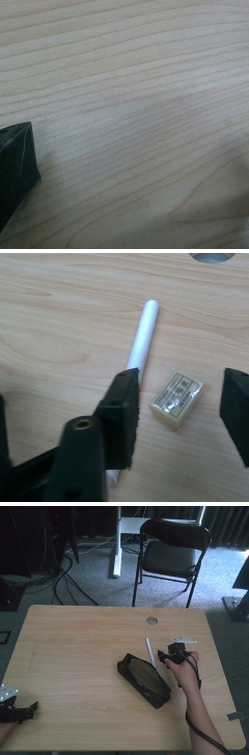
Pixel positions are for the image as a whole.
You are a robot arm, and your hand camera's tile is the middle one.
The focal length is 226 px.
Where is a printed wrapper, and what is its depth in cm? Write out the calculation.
Pixel: (176, 397)
Edges: (162, 418), (190, 377)
Size in pixels = sqrt((190 - 162)^2 + (418 - 377)^2) = 50 px
Physical size: about 3.3 cm
Depth = focal length * physical size / size in pixels = 226 * 3.3 / 50 = 14.9 cm
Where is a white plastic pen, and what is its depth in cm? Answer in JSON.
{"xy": [141, 341], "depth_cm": 17.1}
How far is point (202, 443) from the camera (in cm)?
14.0
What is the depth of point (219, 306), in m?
0.196
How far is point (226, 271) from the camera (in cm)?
22.0
